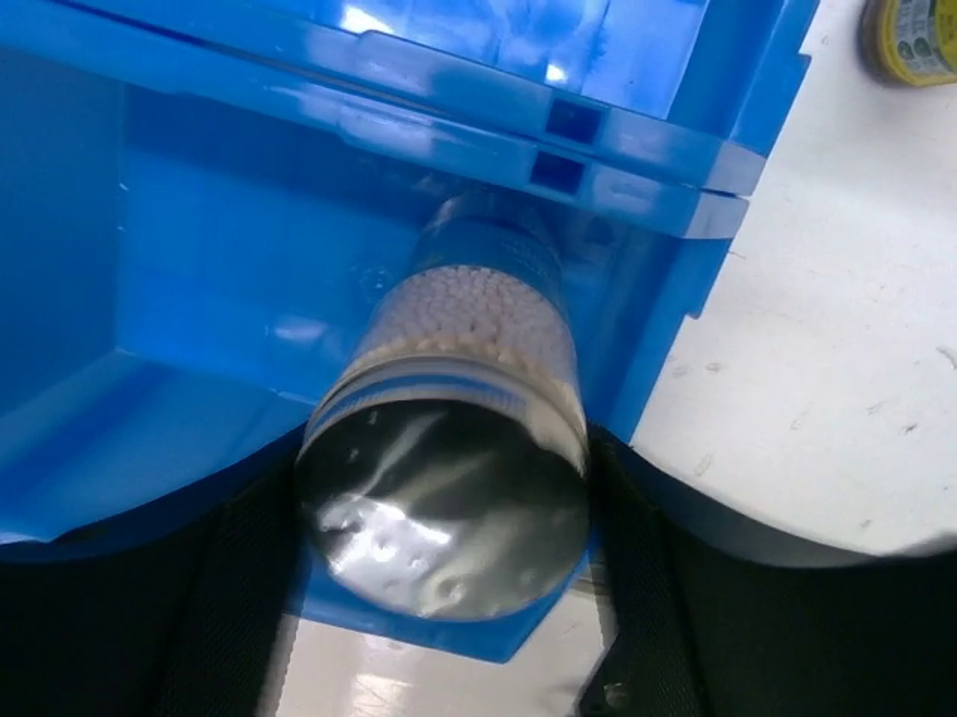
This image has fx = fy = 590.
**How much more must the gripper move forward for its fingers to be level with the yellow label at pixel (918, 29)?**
11.5 cm

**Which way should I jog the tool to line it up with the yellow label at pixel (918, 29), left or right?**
right

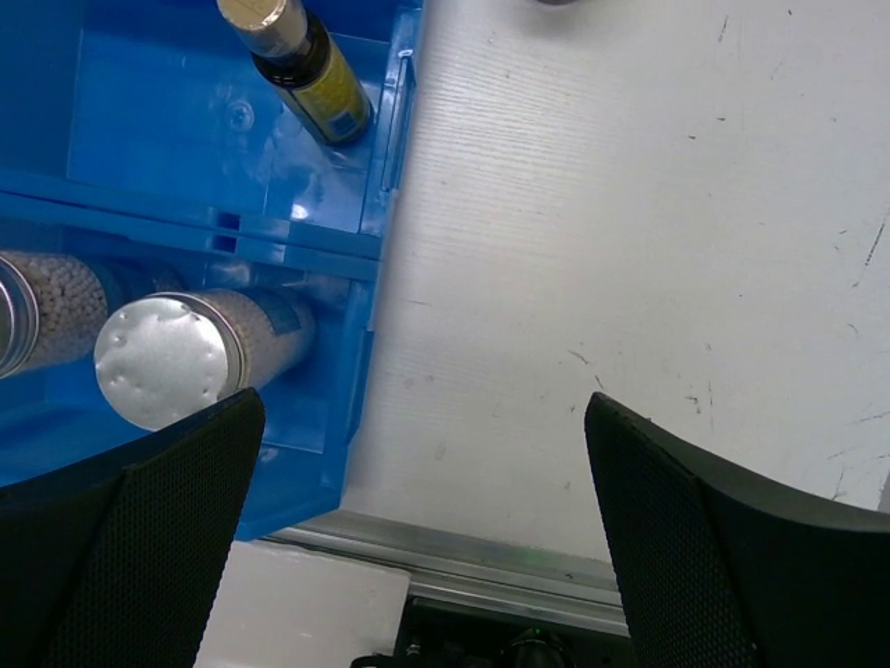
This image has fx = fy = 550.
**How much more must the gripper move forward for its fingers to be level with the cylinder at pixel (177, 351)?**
5.4 cm

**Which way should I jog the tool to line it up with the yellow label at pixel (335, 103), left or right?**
left

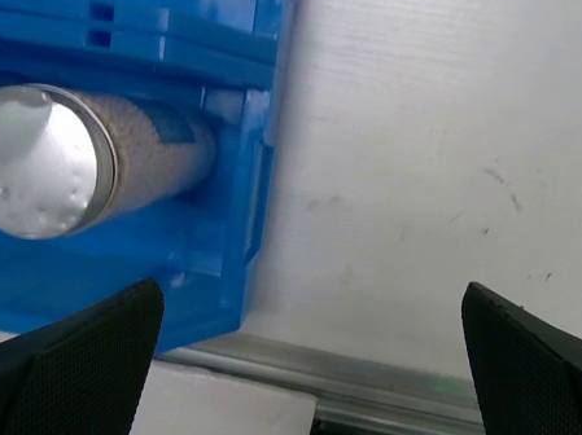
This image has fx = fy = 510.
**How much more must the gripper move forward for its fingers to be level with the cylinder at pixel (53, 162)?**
5.7 cm

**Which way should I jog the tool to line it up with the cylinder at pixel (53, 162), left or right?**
left

